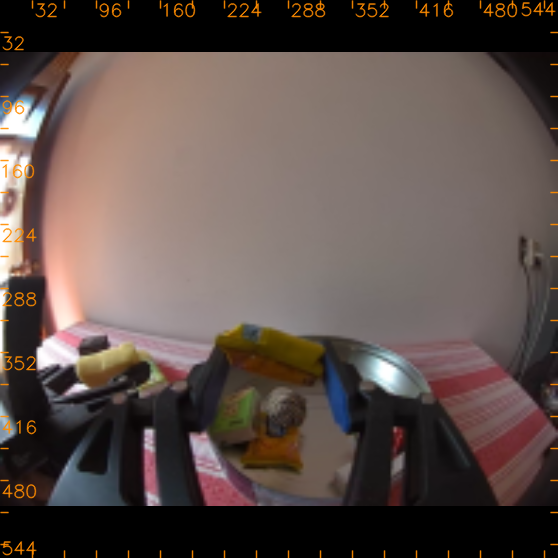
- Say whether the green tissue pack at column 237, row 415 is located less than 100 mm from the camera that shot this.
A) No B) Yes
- A
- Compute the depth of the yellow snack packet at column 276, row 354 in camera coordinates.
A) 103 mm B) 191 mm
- A
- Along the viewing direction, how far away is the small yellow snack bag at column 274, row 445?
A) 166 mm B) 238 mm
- A
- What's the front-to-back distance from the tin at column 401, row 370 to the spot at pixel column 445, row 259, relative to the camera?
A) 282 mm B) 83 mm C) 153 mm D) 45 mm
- B
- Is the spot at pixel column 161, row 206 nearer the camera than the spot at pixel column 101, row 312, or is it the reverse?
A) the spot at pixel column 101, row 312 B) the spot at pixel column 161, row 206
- B
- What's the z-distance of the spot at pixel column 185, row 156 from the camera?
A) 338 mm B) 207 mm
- A
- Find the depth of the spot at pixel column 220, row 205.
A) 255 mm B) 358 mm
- B
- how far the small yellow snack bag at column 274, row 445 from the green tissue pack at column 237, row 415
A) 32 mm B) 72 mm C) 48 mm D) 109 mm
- C
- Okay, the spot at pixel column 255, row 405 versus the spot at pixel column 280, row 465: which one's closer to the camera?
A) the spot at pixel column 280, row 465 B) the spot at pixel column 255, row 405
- A
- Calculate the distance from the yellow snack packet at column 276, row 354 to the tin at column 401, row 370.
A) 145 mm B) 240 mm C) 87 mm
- B
